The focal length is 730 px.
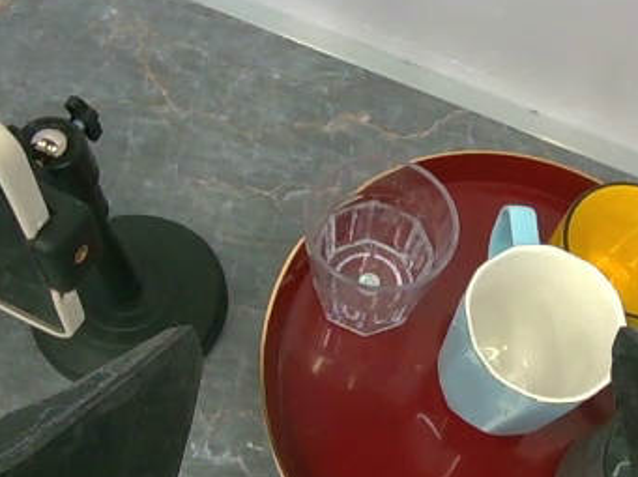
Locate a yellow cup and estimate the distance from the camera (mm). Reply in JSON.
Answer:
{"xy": [637, 255], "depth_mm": 435}

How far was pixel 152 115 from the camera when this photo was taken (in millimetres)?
527

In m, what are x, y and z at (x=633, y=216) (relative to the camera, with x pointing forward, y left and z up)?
(0.421, -0.189, 0.014)

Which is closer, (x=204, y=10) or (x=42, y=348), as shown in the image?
(x=42, y=348)

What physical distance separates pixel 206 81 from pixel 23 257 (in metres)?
0.286

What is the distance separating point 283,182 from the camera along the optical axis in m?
0.507

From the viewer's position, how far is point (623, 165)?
1.771 ft

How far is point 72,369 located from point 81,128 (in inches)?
6.76

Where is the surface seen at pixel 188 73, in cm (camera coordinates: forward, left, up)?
(54.5, 9.3, 11.9)

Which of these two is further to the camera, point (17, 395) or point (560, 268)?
point (17, 395)

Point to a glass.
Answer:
[377, 245]

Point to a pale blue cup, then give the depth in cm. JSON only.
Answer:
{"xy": [530, 339], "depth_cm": 41.3}

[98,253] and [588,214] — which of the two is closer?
[98,253]

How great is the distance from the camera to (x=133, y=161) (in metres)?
0.509

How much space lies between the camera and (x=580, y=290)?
363mm

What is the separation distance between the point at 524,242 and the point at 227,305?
18.8 cm

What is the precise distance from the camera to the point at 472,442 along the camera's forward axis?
0.426m

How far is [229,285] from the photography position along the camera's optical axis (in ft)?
1.543

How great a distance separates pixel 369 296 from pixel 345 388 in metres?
0.067

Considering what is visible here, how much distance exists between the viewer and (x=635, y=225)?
1.393 ft
